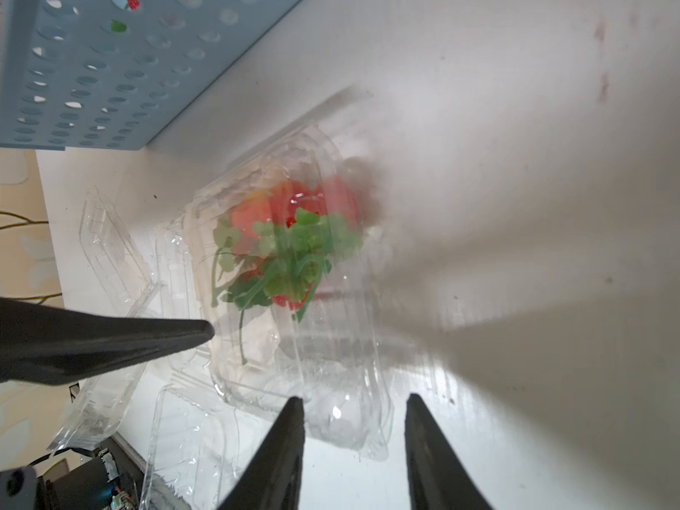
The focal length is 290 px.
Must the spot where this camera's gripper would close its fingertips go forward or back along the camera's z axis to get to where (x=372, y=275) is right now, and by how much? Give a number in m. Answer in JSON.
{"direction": "forward", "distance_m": 0.025}

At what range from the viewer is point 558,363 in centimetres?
8.7

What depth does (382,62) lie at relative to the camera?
0.10 m

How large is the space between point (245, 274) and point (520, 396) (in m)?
0.12

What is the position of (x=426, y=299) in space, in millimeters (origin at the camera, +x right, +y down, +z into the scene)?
(33, 16, 109)

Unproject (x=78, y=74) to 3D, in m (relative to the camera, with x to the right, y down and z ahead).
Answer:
(-0.122, -0.079, 0.135)

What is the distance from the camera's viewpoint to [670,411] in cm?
7.4

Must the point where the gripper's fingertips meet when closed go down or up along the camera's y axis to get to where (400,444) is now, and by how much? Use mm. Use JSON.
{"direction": "down", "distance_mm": 27}

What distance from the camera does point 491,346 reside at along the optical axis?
9.7cm

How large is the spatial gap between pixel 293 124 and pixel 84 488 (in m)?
0.55

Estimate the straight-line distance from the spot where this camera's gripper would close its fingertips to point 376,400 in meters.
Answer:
0.04

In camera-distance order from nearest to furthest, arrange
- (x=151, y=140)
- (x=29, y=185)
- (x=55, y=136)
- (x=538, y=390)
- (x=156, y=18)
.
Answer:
1. (x=538, y=390)
2. (x=156, y=18)
3. (x=55, y=136)
4. (x=151, y=140)
5. (x=29, y=185)

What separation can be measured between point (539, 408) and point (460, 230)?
59 millimetres

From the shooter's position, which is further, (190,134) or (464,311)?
(190,134)

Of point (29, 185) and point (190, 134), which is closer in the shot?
point (190, 134)

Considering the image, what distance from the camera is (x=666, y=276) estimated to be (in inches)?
2.77

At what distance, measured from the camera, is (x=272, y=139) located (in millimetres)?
141

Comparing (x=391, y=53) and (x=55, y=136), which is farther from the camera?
(x=55, y=136)

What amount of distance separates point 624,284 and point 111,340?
0.19 meters

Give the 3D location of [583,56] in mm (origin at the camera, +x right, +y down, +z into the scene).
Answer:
(63, -48, 73)

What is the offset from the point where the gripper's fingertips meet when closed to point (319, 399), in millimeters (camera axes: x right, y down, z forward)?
(-12, 17, 47)

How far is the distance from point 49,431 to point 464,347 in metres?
0.93

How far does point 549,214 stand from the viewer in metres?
0.08

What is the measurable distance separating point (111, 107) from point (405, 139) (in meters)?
0.17

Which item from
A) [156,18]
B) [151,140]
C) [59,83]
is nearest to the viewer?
[156,18]

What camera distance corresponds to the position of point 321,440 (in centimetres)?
15.1

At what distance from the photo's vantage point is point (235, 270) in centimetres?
14.8
